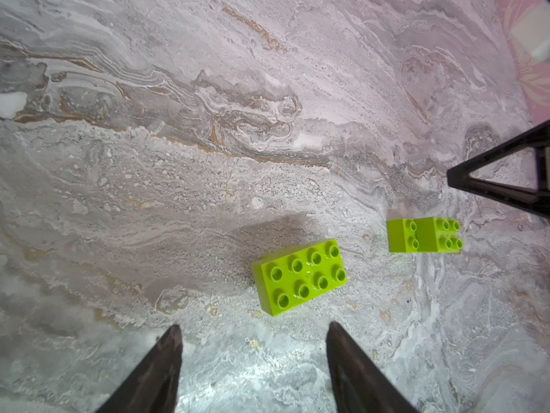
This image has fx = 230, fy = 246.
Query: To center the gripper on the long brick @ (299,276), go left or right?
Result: Right, I think.
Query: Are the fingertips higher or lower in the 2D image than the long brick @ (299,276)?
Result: The fingertips are lower in the 2D image.
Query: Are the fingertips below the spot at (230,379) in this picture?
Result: No.
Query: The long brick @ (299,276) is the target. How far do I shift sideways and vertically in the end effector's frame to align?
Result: Move 3.0 cm to the right and 2.5 cm down.
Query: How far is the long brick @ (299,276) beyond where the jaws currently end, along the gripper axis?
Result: The long brick @ (299,276): 5.8 cm.
